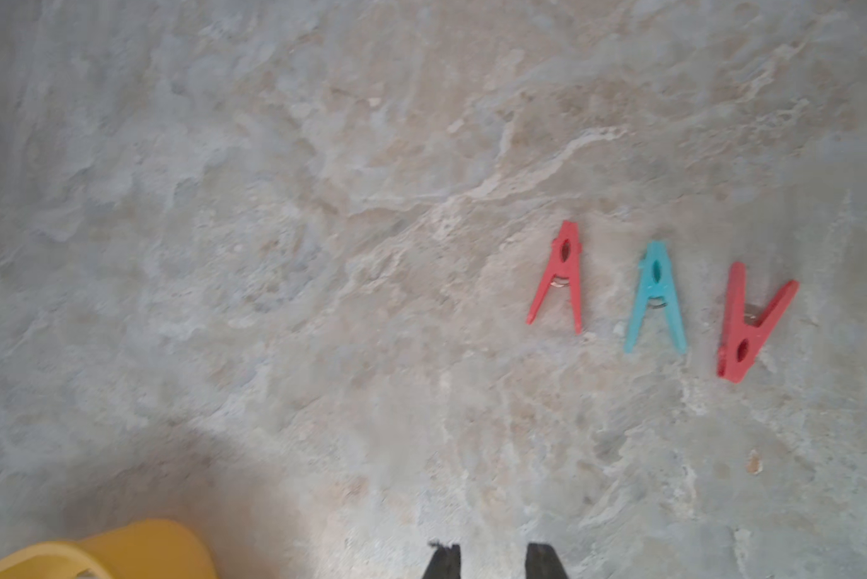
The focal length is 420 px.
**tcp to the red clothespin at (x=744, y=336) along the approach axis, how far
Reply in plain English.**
Looking down the gripper's axis, the fingertips are behind the red clothespin at (x=744, y=336) by 12.3 cm.

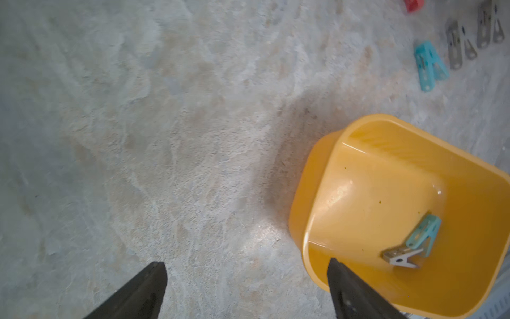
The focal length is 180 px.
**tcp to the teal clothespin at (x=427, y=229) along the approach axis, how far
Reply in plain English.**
Looking down the gripper's axis, the fingertips are behind the teal clothespin at (x=427, y=229) by 11.5 cm.

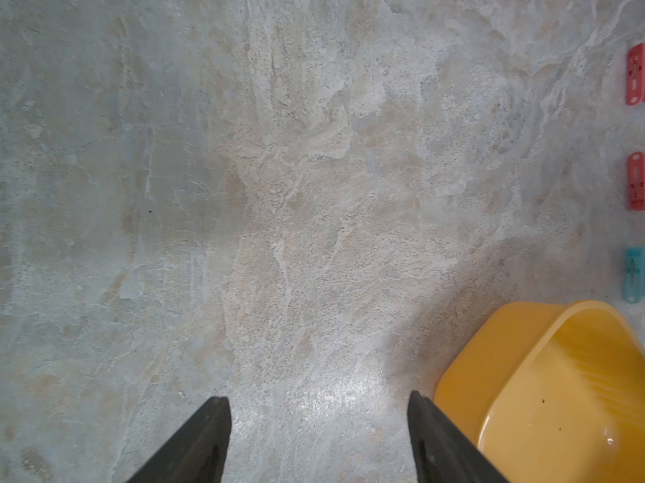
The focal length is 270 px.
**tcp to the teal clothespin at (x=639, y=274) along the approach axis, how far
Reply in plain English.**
Looking down the gripper's axis, the fingertips are behind the teal clothespin at (x=639, y=274) by 18.1 cm.

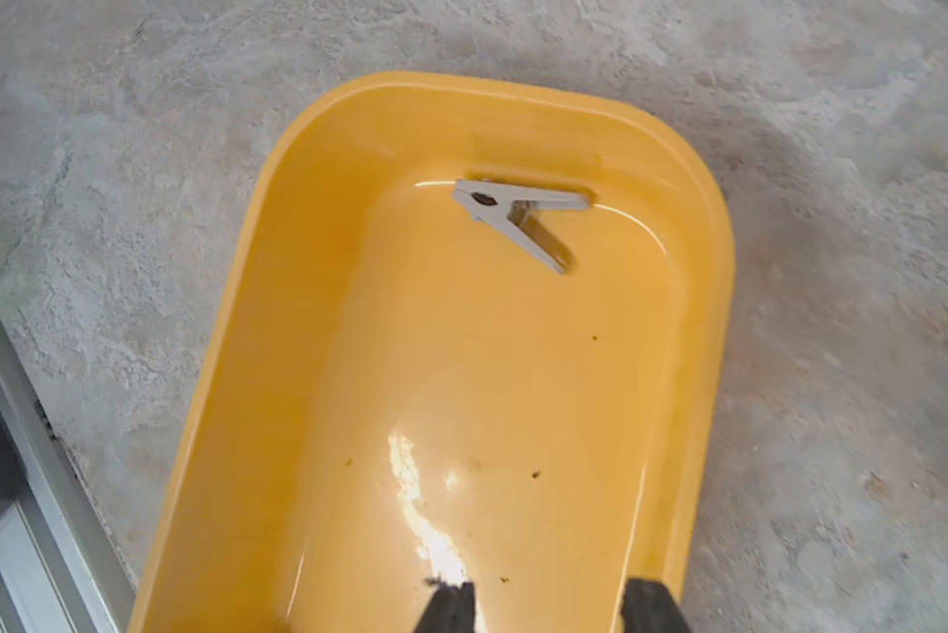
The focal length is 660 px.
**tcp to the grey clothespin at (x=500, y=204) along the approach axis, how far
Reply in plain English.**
Looking down the gripper's axis, the fingertips are behind the grey clothespin at (x=500, y=204) by 18.0 cm.

